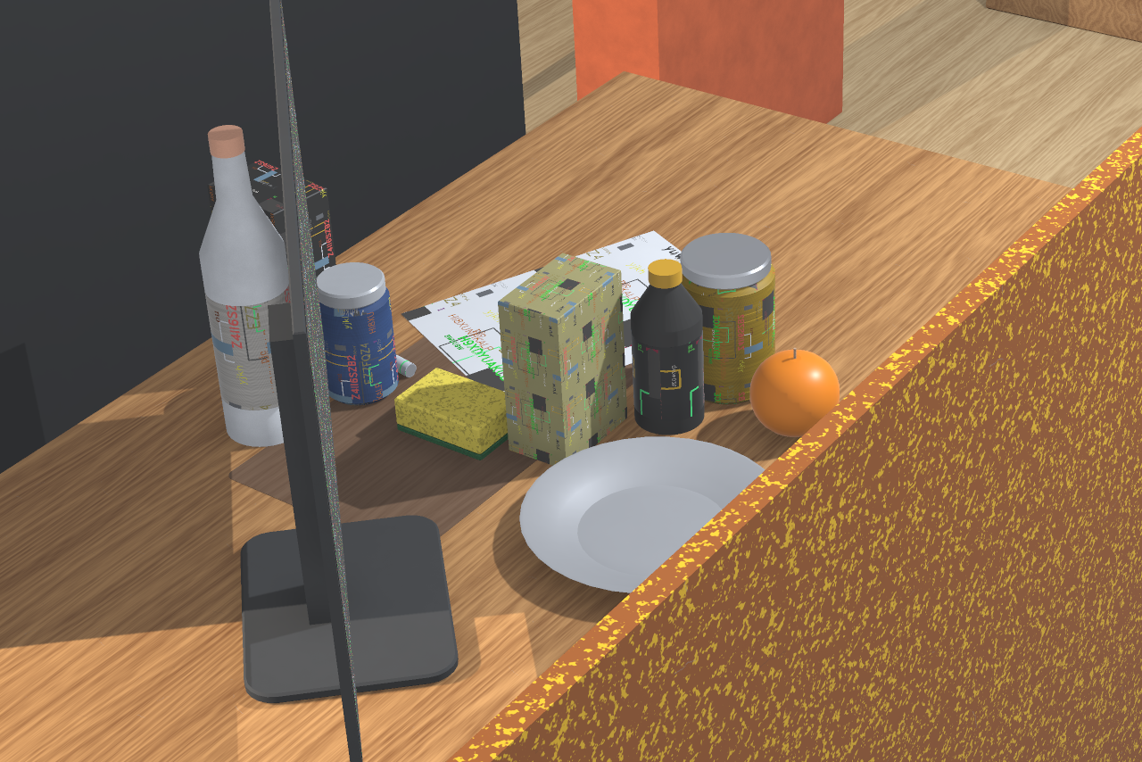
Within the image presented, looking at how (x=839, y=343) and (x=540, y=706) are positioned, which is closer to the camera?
(x=540, y=706)

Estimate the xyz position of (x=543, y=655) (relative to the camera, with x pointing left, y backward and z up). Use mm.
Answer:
(22, -1831, -219)

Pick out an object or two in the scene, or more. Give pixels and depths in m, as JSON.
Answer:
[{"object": "box", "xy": [563, 359], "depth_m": 1.987}]

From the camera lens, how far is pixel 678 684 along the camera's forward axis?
53.51 inches

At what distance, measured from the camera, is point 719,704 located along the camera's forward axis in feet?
4.636

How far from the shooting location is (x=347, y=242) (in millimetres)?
2675

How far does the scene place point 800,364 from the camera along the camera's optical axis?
2.038m

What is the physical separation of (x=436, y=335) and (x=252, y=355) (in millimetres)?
255

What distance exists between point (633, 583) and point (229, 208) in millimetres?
482

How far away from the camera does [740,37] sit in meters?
4.068

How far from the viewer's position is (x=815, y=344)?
2.204 meters

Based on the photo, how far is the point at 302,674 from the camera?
1809 mm

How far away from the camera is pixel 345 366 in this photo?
212.3 cm

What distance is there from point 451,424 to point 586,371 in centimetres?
13.6

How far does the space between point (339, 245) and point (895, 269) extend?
69.2cm

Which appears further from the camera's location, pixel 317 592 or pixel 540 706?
pixel 317 592

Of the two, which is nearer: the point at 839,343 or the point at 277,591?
the point at 277,591

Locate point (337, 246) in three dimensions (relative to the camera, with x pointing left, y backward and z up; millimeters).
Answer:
(271, -2663, 156)
